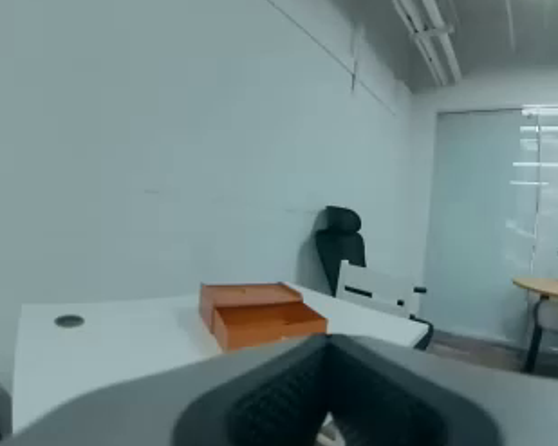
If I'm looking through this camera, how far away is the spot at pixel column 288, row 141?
Approximately 1.40 metres

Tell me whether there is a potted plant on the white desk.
No, there isn't.

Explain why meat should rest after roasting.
Resting lets the juices settle back into the meat, so less runs out when it's sliced.

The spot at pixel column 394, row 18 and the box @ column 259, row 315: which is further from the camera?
The spot at pixel column 394, row 18

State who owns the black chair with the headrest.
I can't tell who owns the chair from a photo.

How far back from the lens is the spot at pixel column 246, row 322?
Approximately 0.65 metres

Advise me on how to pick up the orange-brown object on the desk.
Grip it firmly by its outer sides and keep it level as you lift, in case part of it slides or swings open.

